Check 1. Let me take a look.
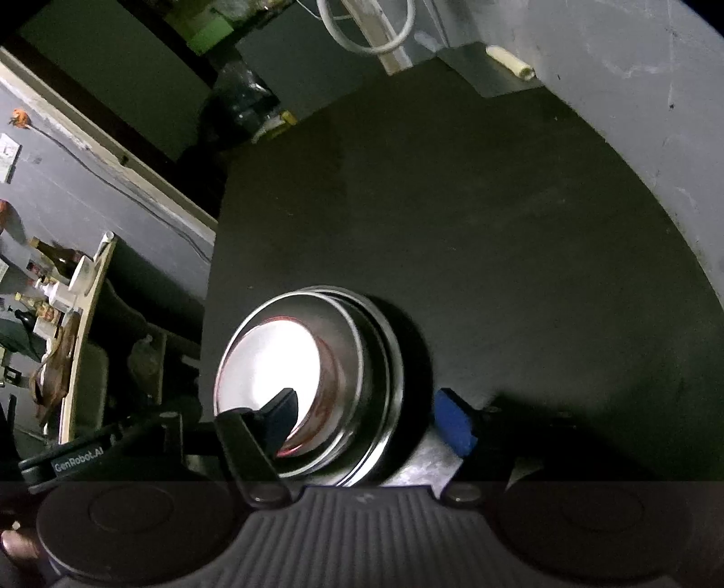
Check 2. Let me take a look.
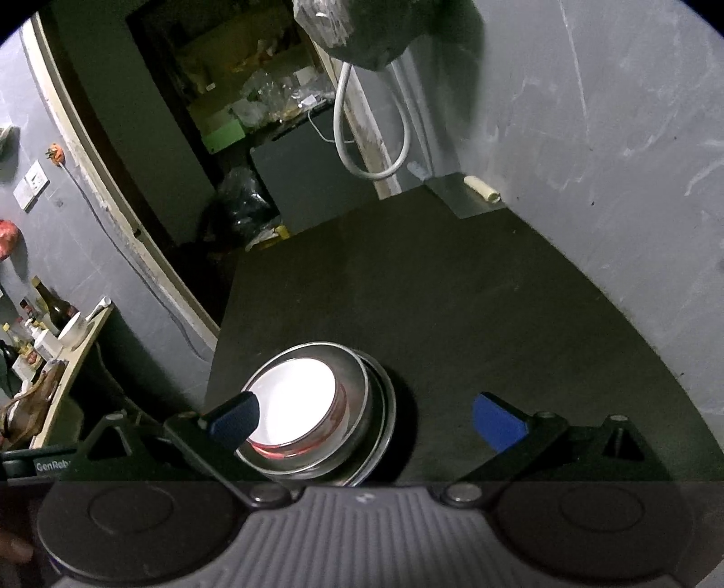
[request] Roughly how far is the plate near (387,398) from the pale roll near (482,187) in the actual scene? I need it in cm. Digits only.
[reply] 40
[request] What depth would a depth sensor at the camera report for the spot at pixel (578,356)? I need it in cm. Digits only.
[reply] 26
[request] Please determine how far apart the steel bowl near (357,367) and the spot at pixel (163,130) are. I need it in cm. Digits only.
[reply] 200
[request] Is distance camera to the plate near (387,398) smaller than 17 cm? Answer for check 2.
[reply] Nope.
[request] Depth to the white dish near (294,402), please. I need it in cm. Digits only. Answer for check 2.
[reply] 25
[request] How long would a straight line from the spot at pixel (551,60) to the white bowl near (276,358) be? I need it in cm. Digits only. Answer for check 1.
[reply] 39
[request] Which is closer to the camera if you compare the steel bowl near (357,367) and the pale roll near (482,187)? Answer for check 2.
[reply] steel bowl
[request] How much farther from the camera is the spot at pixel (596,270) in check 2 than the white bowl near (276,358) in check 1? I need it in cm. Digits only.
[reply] 9
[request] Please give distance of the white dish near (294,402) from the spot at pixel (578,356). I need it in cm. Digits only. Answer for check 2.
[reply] 25
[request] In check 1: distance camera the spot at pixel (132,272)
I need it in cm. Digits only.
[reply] 99
